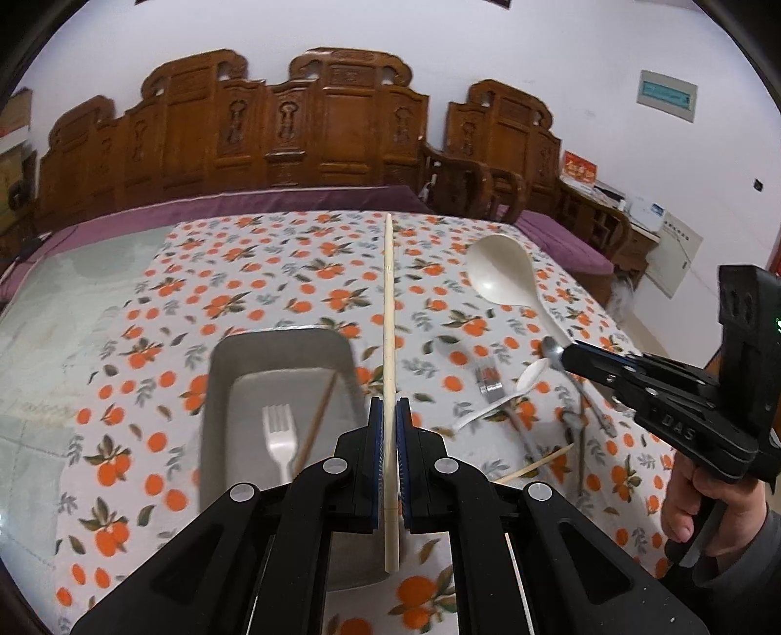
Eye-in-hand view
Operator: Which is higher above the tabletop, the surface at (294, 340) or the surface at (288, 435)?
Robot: the surface at (294, 340)
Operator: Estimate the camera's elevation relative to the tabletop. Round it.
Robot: 24 cm
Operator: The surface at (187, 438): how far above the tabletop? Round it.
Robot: 0 cm
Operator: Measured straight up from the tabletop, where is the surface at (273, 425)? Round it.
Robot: 2 cm
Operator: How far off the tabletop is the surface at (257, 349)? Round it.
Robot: 3 cm
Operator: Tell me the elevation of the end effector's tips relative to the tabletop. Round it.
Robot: 12 cm
